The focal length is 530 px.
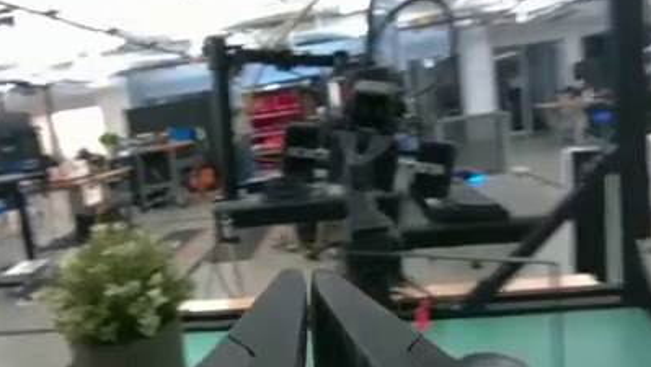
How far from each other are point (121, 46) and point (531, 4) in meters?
3.797

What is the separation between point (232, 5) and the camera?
16.585 feet

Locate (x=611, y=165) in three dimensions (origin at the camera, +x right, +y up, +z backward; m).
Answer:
(0.383, 0.023, -0.767)

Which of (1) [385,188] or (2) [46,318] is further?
(2) [46,318]

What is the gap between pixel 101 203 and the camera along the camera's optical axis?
4.665 metres

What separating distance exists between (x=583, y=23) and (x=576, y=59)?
0.302 m

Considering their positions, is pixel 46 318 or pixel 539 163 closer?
pixel 46 318

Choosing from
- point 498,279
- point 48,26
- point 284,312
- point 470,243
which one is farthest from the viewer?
point 48,26

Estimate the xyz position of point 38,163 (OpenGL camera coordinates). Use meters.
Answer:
(-2.379, 0.165, -4.124)

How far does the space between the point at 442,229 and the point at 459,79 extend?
12.322 feet

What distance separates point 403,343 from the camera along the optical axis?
73 millimetres

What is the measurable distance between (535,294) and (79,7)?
17.134 feet

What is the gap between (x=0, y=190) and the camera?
386.0 centimetres

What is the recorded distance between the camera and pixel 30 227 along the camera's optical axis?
4.437 m

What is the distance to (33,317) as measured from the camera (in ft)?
11.314

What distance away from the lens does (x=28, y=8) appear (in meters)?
4.754

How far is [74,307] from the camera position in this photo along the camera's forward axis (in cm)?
53.9

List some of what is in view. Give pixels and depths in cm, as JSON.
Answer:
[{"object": "green mat", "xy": [622, 349], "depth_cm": 67.2}, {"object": "black frame post", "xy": [625, 95], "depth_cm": 74.8}, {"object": "potted plant", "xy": [119, 292], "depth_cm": 53.5}]
